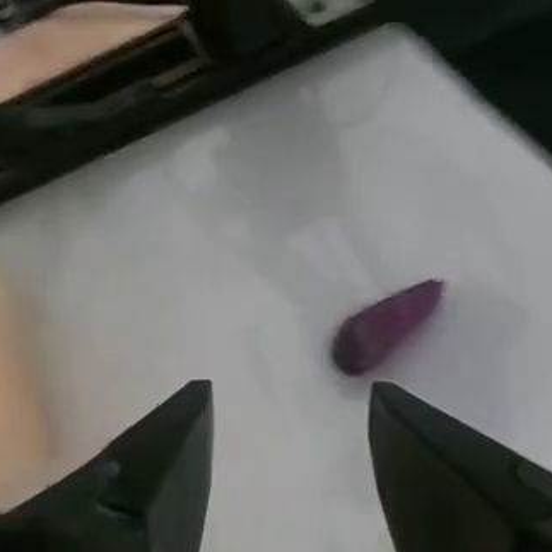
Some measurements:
Measured sideways from the fingers, the position of the small purple eggplant is 41mm to the right.
The small purple eggplant lies at roughly 219mm from the camera.
